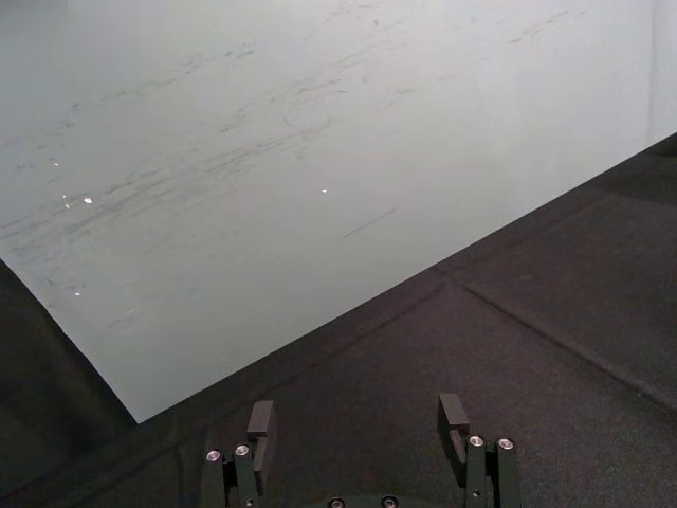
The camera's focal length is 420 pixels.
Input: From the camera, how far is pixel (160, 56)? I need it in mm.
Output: 606 mm
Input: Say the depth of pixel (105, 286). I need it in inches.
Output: 26.1 in
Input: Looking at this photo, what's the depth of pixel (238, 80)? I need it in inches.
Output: 24.5 in
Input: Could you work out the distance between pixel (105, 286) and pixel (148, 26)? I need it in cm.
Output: 39.6 cm
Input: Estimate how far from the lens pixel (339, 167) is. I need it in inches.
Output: 26.2 in
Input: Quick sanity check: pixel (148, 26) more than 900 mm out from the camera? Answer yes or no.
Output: no
